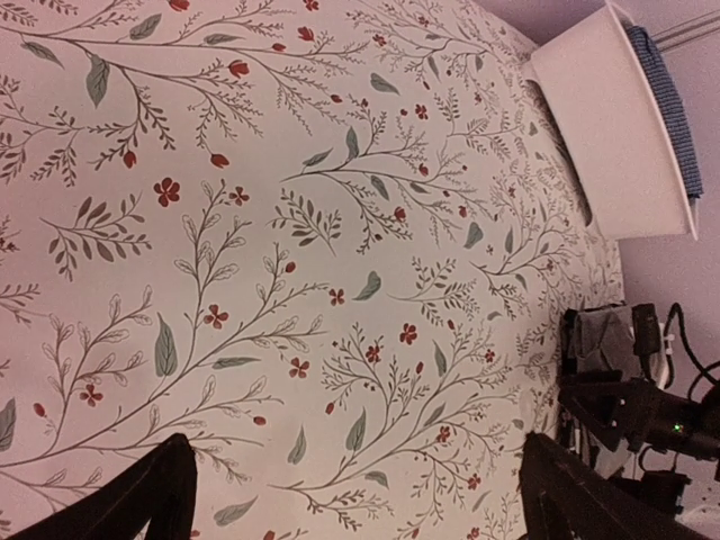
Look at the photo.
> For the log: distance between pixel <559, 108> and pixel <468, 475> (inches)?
About 18.5 inches.
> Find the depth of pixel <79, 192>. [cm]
The depth is 17.5 centimeters.
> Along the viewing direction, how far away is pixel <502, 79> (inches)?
That's 17.1 inches.
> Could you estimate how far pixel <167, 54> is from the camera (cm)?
Roughly 21.0 centimeters.
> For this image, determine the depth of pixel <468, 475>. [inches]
Pixel <468, 475> sits about 12.1 inches away.
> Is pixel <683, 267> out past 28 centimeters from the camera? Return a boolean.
True
